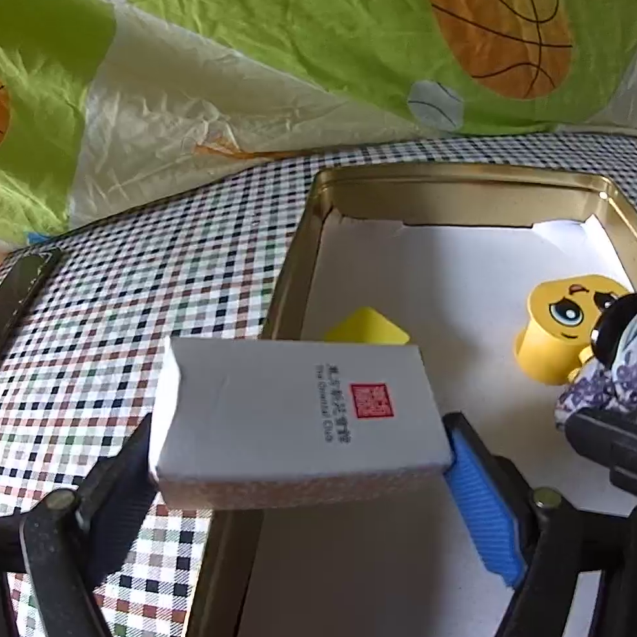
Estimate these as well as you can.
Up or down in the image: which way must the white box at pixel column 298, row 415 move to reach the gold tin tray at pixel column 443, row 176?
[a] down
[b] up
b
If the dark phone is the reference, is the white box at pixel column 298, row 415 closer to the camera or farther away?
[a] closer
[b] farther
a
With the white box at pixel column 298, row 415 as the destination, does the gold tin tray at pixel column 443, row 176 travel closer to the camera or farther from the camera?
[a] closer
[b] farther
a
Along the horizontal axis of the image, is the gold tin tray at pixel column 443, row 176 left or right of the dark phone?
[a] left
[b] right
b
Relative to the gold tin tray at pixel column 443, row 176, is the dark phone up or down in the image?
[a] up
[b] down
b
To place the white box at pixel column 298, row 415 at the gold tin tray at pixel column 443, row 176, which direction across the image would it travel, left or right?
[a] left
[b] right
b
